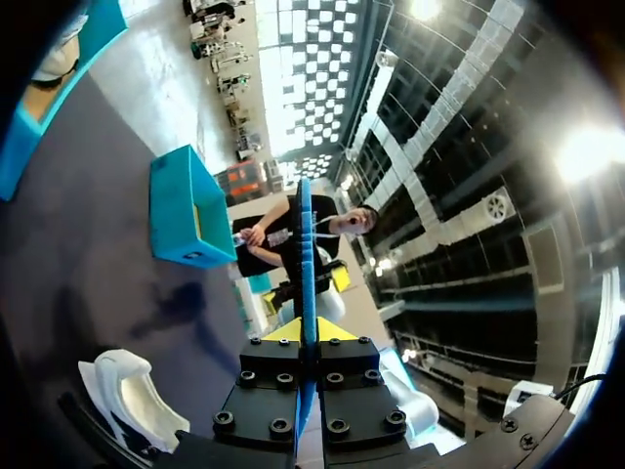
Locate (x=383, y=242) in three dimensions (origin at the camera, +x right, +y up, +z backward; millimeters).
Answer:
(2348, -108, -6408)

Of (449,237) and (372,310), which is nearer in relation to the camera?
(372,310)

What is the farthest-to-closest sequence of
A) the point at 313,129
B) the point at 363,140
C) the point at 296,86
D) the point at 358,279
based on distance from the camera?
the point at 313,129
the point at 363,140
the point at 296,86
the point at 358,279

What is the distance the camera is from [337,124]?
652.9 cm

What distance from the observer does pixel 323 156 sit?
745.2cm

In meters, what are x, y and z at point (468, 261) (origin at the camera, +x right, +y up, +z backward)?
(3.427, -0.476, -3.526)

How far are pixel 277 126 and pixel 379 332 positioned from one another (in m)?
6.53

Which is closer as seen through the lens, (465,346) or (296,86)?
(465,346)

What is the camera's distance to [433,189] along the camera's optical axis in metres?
4.11

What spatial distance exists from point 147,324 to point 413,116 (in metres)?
5.46

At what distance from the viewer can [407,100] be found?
3.76 metres

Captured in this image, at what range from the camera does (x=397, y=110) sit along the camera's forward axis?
13.860ft

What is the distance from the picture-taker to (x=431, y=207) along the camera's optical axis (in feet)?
13.25

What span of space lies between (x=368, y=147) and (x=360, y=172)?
105.3 cm

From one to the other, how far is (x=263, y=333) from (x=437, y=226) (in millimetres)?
4140

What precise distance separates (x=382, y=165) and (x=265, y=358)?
6.33m

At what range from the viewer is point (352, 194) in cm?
754.7

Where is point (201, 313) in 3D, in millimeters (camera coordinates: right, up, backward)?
(-357, -241, -579)

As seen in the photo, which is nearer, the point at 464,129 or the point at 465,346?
the point at 464,129

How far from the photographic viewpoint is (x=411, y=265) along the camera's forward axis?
550.0 centimetres

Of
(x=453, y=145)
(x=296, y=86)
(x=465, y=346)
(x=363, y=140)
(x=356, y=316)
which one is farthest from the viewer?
(x=363, y=140)

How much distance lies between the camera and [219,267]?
2.978ft

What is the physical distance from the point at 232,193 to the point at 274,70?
3750mm
